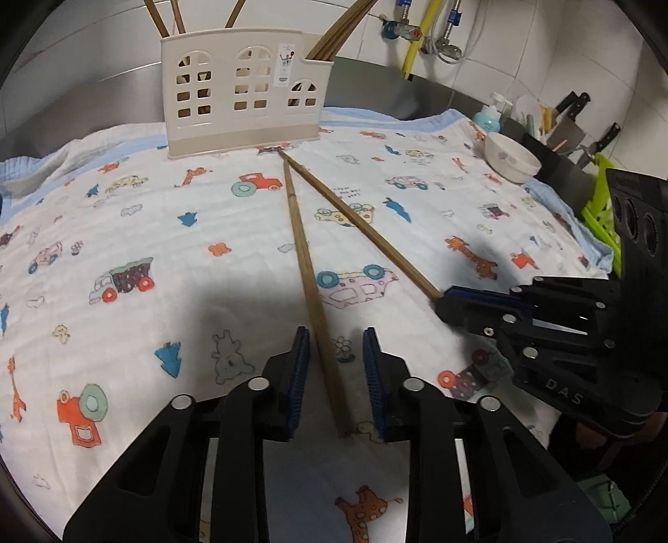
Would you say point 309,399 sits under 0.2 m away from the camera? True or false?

true

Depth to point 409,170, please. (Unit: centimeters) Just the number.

29.0

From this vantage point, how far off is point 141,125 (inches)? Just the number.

9.3

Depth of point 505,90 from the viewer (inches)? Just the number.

15.9

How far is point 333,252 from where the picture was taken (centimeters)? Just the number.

17.2

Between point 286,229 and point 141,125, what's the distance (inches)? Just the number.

11.6

